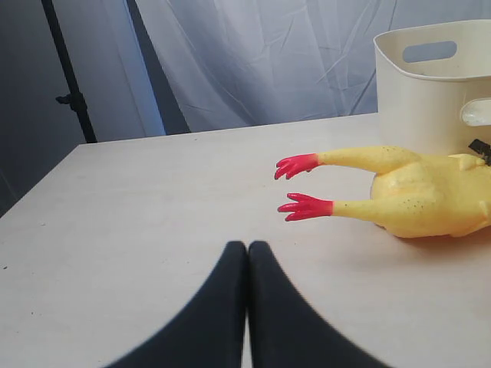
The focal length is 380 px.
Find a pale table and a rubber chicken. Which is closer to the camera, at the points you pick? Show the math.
Pale table: at (154, 223), depth: about 48.0 cm
Rubber chicken: at (414, 201), depth: about 33.5 cm
Depths: 33.5 < 48.0
Answer: rubber chicken
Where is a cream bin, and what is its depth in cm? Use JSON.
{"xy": [417, 99], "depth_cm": 39.1}
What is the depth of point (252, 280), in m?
0.092
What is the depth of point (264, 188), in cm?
51.1
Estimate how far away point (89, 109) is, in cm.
112.1
